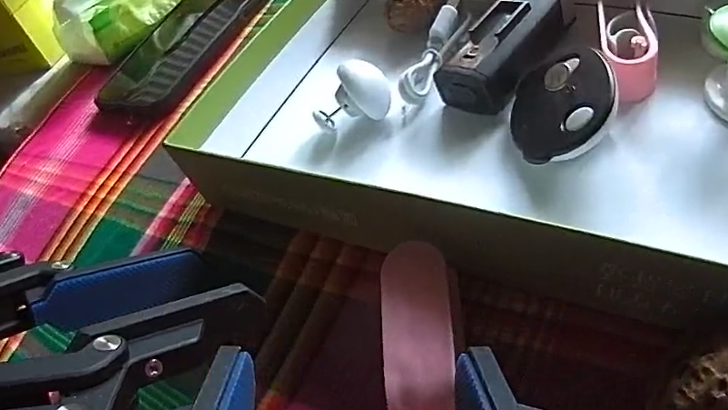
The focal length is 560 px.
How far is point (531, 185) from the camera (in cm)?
17.4
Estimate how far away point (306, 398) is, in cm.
15.9
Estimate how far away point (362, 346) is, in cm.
16.3
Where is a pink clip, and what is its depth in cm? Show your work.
Pixel: (419, 339)
Opposite edges: (381, 338), (462, 334)
Span in pixels = √((462 − 381)² + (338 − 334)²) = 81 px
True span ≈ 2.0 cm
Depth = focal length × true span / span in pixels = 560 × 2.0 / 81 = 13.8 cm
